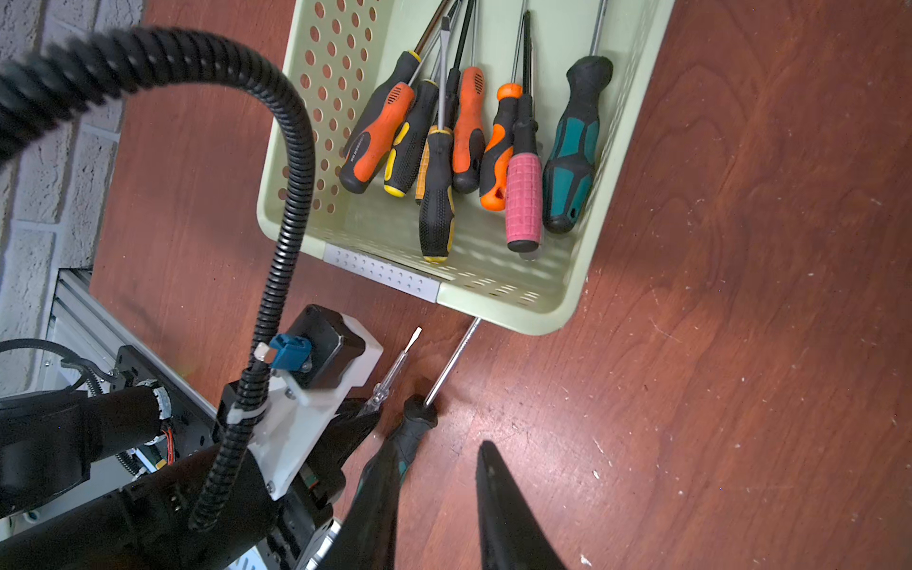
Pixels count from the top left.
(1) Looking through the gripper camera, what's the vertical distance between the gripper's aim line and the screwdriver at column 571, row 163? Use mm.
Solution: 59 millimetres up
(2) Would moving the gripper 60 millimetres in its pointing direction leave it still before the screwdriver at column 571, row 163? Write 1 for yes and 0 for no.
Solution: 1
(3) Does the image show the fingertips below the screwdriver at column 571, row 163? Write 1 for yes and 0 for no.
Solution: 1
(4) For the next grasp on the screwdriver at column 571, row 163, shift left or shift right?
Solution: right
